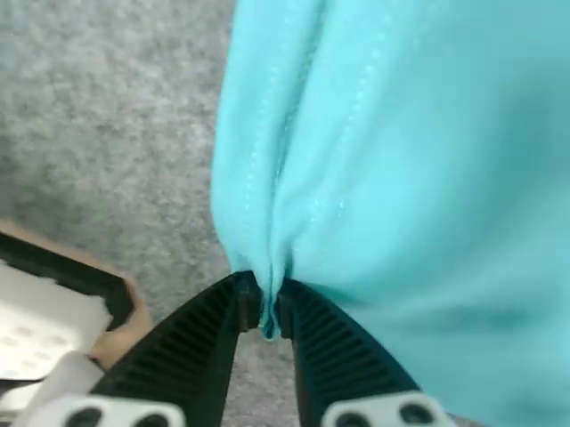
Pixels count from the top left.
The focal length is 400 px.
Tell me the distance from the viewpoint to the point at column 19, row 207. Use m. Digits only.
0.113
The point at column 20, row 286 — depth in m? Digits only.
0.119
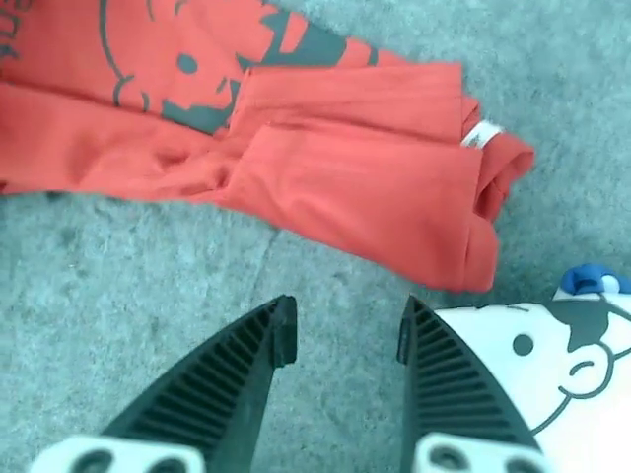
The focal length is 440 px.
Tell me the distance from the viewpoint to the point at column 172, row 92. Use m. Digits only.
0.214
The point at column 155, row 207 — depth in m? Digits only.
0.226
